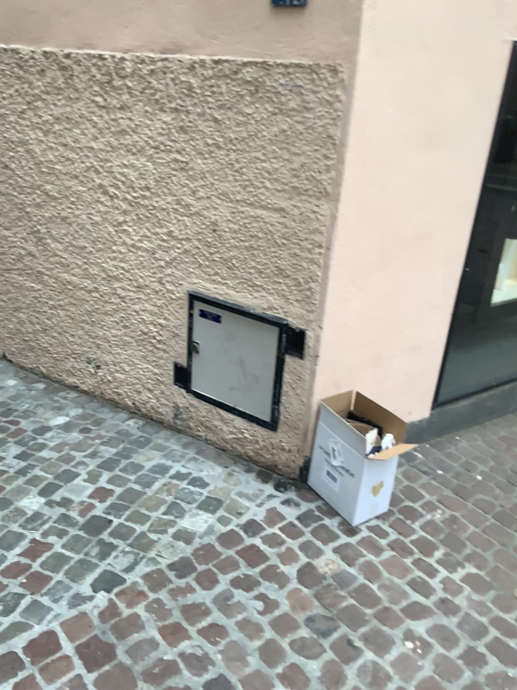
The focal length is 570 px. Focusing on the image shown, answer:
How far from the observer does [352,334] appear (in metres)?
2.44

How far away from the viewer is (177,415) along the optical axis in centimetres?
290

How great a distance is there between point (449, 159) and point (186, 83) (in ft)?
3.56

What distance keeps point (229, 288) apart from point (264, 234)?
0.31 meters

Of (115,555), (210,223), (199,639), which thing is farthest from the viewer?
(210,223)

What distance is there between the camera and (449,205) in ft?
7.59

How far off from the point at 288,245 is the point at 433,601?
141 cm

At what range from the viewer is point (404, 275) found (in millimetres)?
2350

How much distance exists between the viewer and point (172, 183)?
8.12 ft

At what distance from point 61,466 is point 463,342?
2010 mm

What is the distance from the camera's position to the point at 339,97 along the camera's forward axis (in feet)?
6.43

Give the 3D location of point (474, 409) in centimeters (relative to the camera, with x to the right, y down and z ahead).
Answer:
(127, 42, 335)

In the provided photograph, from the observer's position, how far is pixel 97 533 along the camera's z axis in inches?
86.3

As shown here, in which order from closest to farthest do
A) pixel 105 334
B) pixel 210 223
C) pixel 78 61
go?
1. pixel 210 223
2. pixel 78 61
3. pixel 105 334

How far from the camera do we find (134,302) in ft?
9.32

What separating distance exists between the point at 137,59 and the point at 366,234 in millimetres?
1217

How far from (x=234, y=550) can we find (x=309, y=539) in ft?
1.00

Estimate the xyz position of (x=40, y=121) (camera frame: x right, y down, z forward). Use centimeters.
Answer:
(-107, -107, 281)

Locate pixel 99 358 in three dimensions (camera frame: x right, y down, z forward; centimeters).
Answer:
(-87, 12, 312)

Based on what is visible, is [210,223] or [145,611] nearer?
[145,611]

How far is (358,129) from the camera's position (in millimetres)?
2043

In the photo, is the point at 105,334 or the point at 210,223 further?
the point at 105,334

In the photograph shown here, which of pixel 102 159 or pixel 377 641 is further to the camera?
pixel 102 159
